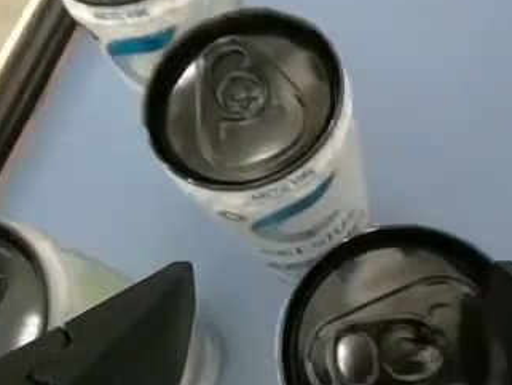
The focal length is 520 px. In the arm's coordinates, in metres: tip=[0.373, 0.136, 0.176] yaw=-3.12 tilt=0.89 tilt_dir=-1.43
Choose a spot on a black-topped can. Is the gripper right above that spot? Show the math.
Black-topped can: pixel (394, 350)
Going straight down, the gripper lands at: (344, 294)
Error right in the image: about 0.010 m
Error up in the image: about -0.013 m
Image right, in the arm's axes = (cos(yaw), sin(yaw)) = (cos(-3.12), sin(-3.12)) = (-1.000, -0.022)
Image up, in the arm's axes = (-sin(yaw), cos(yaw)) = (0.022, -1.000)
Move = error right * image right + error up * image up = 0.010 * (-1.000, -0.022) + (-0.013) * (0.022, -1.000) = (-0.010, 0.013) m
Target = tip + move = (0.373, 0.136) + (-0.010, 0.013) = (0.363, 0.149) m
Distance to move = sqrt((-0.010)^2 + 0.013^2) = 0.016 m
Lined up (within 0.02 m)? 0.016 < 0.02, so yes
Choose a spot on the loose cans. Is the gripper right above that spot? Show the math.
Loose cans: pixel (244, 101)
Going straight down, the gripper lands at: (344, 294)
Error right in the image: about -0.024 m
Error up in the image: about 0.053 m
Image right, in the arm's axes = (cos(yaw), sin(yaw)) = (cos(-3.12), sin(-3.12)) = (-1.000, -0.022)
Image up, in the arm's axes = (-sin(yaw), cos(yaw)) = (0.022, -1.000)
Move = error right * image right + error up * image up = -0.024 * (-1.000, -0.022) + 0.053 * (0.022, -1.000) = (0.025, -0.052) m
Target = tip + move = (0.373, 0.136) + (0.025, -0.052) = (0.398, 0.084) m
Distance to move = sqrt(0.025^2 + (-0.052)^2) = 0.058 m
Lined up (within 0.02 m)? 0.058 >= 0.02, so no
